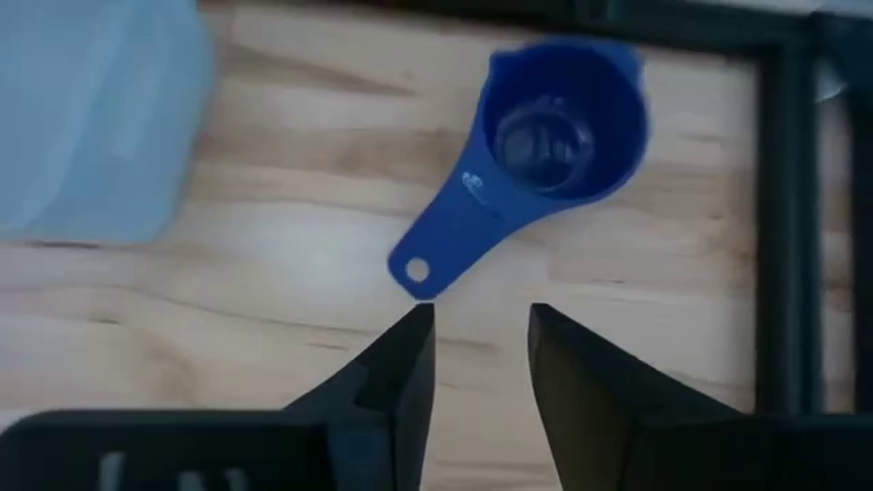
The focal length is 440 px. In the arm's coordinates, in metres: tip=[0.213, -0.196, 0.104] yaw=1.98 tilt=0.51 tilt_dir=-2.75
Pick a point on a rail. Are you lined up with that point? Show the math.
Rail: at (785, 205)
Spot straight below the gripper: (459, 320)
Gap right in the image ~ 0.170 m
Gap up in the image ~ 0.059 m
Image right, in the arm's axes = (cos(yaw), sin(yaw)) = (cos(1.98), sin(1.98)) = (-0.398, 0.917)
Image up, in the arm's axes = (-sin(yaw), cos(yaw)) = (-0.917, -0.398)
Move = gap right * image right + gap up * image up = 0.170 * (-0.398, 0.917) + 0.059 * (-0.917, -0.398) = (-0.122, 0.132) m
New position = tip + move = (0.213, -0.196) + (-0.122, 0.132) = (0.091, -0.064) m
Distance to move = sqrt((-0.122)**2 + 0.132**2) = 0.180 m
Lined up (within 0.02 m)? 0.180 >= 0.02, so no
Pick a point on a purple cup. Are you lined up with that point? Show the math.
Purple cup: at (546, 137)
Spot straight below the gripper: (459, 320)
Gap right in the image ~ 0.043 m
Gap up in the image ~ 0.091 m
Image right, in the arm's axes = (cos(yaw), sin(yaw)) = (cos(1.98), sin(1.98)) = (-0.398, 0.917)
Image up, in the arm's axes = (-sin(yaw), cos(yaw)) = (-0.917, -0.398)
Move = gap right * image right + gap up * image up = 0.043 * (-0.398, 0.917) + 0.091 * (-0.917, -0.398) = (-0.101, 0.003) m
New position = tip + move = (0.213, -0.196) + (-0.101, 0.003) = (0.112, -0.193) m
Distance to move = sqrt((-0.101)**2 + 0.003**2) = 0.101 m
Lined up (within 0.02 m)? 0.101 >= 0.02, so no
